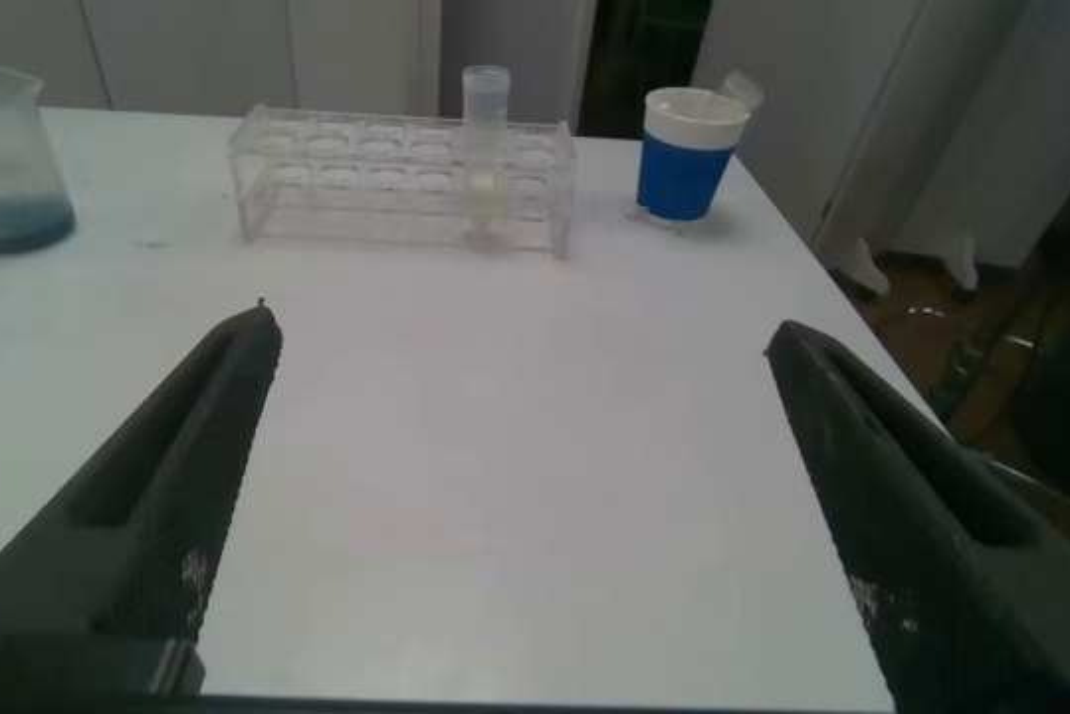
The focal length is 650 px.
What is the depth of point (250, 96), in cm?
133.2
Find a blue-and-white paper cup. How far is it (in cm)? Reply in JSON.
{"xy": [694, 119], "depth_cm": 45.8}
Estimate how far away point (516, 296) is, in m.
0.43
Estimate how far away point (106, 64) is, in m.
1.29
